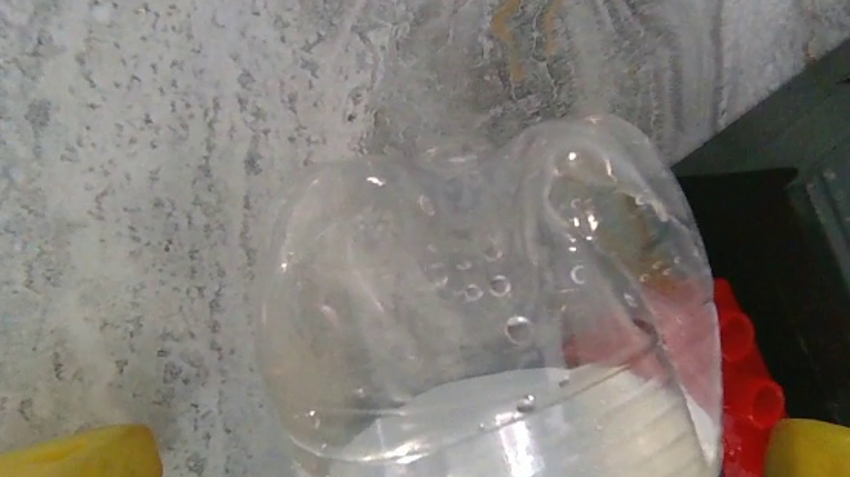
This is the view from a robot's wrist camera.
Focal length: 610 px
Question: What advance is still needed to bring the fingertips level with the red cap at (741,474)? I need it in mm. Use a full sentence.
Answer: Looking down the gripper's axis, the fingertips are behind the red cap at (741,474) by 17 mm.

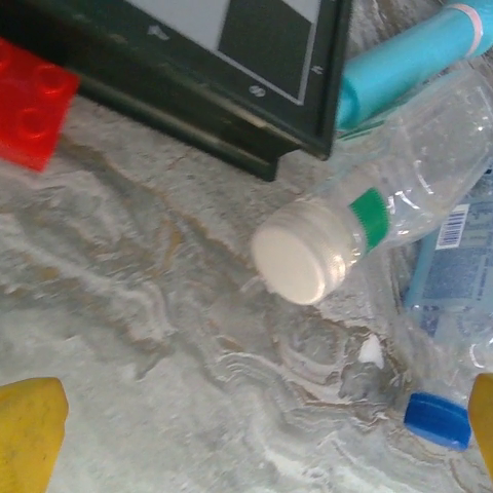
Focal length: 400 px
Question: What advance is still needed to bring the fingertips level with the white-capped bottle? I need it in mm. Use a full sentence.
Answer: Looking down the gripper's axis, the fingertips are behind the white-capped bottle by 100 mm.

